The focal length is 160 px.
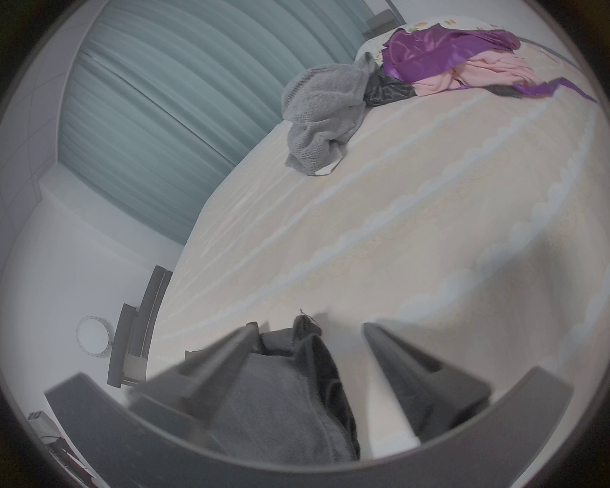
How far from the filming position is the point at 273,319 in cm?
15.5

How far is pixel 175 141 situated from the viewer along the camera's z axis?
3.546 feet

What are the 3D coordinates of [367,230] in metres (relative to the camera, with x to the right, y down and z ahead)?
(0.053, -0.012, 0.134)

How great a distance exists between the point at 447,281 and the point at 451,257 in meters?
0.016

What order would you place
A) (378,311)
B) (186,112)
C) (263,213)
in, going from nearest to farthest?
(378,311), (263,213), (186,112)

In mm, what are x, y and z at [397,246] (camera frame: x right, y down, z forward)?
(67, 2, 110)

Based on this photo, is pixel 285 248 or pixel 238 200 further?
pixel 238 200

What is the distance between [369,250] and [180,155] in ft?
5.945

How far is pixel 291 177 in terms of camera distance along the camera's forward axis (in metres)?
0.286

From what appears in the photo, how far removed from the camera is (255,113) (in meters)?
1.046

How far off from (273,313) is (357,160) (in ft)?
0.667

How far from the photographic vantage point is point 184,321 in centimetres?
32.9

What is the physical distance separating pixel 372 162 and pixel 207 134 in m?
1.541

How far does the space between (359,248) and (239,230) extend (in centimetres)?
27.1

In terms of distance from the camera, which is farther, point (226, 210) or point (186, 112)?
point (186, 112)

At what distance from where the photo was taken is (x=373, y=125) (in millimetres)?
210

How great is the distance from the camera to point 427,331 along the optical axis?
0.243 ft

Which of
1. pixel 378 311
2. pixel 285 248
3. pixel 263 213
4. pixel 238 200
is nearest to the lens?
pixel 378 311

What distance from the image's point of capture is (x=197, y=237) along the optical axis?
696mm

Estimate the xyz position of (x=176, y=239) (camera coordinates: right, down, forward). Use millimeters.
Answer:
(-1903, -76, 2056)

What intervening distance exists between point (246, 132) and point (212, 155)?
1.273 feet

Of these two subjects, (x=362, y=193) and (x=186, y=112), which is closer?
(x=362, y=193)

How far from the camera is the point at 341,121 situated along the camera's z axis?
224mm
